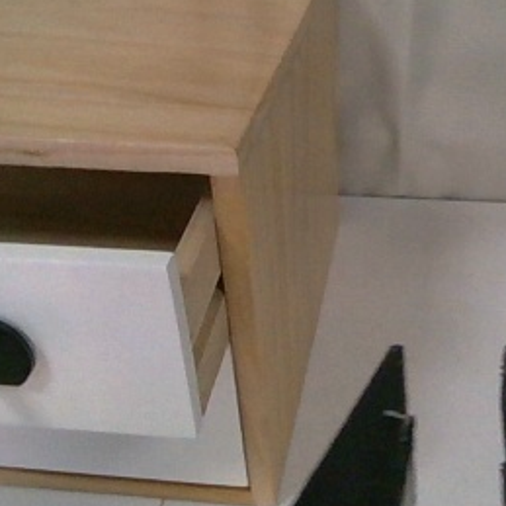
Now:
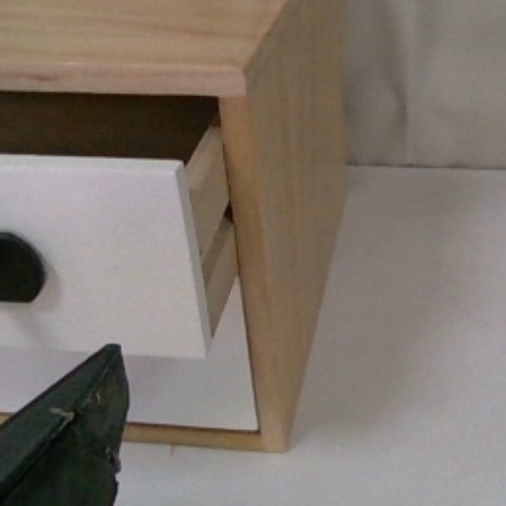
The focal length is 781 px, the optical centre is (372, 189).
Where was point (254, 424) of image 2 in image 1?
[245, 481]
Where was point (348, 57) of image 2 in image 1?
[341, 92]
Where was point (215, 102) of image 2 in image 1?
[208, 180]
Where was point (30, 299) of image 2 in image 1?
[19, 382]
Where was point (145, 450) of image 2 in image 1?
[135, 504]
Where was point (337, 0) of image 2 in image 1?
[330, 40]
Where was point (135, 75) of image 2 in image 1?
[127, 152]
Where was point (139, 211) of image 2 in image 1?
[130, 303]
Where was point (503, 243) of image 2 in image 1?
[494, 281]
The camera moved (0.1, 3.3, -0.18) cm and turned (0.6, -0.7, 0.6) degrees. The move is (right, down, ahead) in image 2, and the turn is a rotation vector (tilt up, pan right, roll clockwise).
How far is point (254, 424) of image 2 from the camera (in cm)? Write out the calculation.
In image 1: (245, 481)
Lens distortion: small
Without the rotation = (245, 481) rotated by (-0.6, 0.7, -0.6) degrees = (257, 491)
Parallax in y = 491 - 424 = 67 px
Pixels from centre = 491 - 189 = 302 px
Depth = (focal length * move down - pixels from centre * move ahead) / parallax = (781 * 3.3 - 302 * (-0.18)) / 67 = (2577.3 - (-54.36)) / 67 = 2631.66 / 67 = 39.3 cm
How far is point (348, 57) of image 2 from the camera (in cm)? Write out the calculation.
In image 1: (341, 92)
Lens distortion: small
Without the rotation = (341, 92) rotated by (-0.6, 0.7, -0.6) degrees = (350, 101)
Parallax in y = 101 - 57 = 44 px
Pixels from centre = 101 - 189 = -88 px
Depth = (focal length * move down - pixels from centre * move ahead) / parallax = (781 * 3.3 - (-88) * (-0.18)) / 44 = (2577.3 - 15.84) / 44 = 2561.46 / 44 = 58.2 cm
